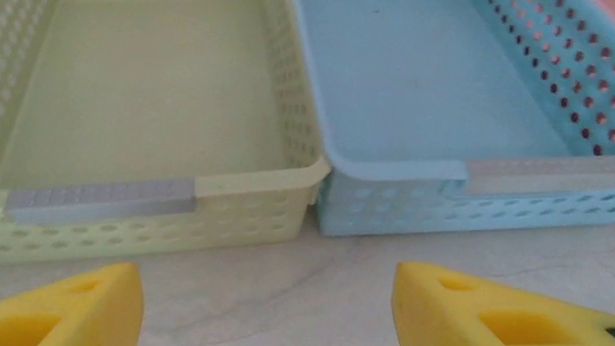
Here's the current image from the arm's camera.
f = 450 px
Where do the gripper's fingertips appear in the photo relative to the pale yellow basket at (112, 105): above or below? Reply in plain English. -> In the photo, the gripper's fingertips are below the pale yellow basket at (112, 105).
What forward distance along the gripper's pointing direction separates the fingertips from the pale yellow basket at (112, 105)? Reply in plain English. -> 238 millimetres from the fingertips.
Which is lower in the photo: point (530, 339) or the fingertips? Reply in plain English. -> Point (530, 339) is lower in the photo.
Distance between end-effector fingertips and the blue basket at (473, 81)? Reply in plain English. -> Approximately 329 millimetres.
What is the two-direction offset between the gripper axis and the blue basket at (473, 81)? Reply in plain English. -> In the gripper frame, pointing the fingers straight at the blue basket at (473, 81) calls for a shift of 172 millimetres to the right and 61 millimetres down.
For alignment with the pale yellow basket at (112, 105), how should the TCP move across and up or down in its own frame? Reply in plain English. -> You'd move 114 millimetres to the left and 66 millimetres down.
